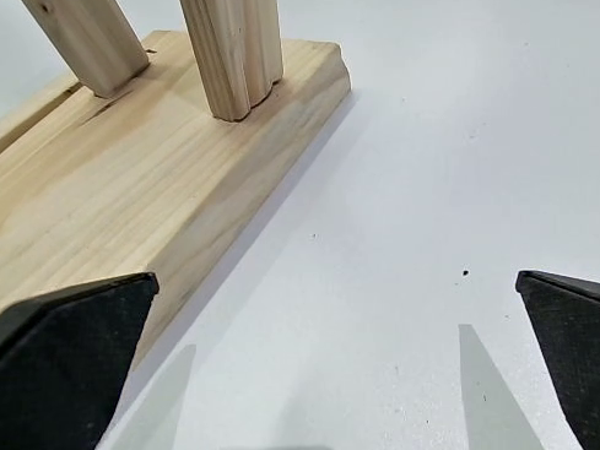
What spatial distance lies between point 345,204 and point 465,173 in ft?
0.175

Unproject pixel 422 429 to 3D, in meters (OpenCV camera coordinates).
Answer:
(0.037, 0.061, 0.104)

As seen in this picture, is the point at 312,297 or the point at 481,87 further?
the point at 481,87

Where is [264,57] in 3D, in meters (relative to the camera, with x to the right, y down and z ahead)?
(-0.015, -0.072, 0.170)

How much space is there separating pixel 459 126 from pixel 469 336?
10.6 cm

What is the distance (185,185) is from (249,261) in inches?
1.61

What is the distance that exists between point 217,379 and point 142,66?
190 millimetres

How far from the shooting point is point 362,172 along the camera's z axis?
0.584 feet

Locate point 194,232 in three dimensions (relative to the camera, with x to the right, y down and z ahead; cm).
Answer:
(-4.2, 0.3, 15.4)

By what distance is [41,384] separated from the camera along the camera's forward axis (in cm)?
6.4

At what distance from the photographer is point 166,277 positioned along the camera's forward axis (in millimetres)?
149

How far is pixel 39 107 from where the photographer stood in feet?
0.811

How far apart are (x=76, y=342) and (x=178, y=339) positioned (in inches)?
3.14

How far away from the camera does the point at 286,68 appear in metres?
0.198

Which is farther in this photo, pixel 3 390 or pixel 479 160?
pixel 479 160

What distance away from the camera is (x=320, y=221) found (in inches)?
6.56

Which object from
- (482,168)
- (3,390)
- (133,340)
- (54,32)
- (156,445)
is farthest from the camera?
(54,32)

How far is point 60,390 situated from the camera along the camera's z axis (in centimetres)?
6.7

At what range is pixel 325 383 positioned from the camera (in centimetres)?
12.1

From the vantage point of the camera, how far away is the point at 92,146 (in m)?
0.199

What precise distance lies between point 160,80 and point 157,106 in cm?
2.6

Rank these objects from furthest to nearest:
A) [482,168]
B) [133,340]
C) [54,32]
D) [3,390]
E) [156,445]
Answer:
[54,32]
[482,168]
[156,445]
[133,340]
[3,390]
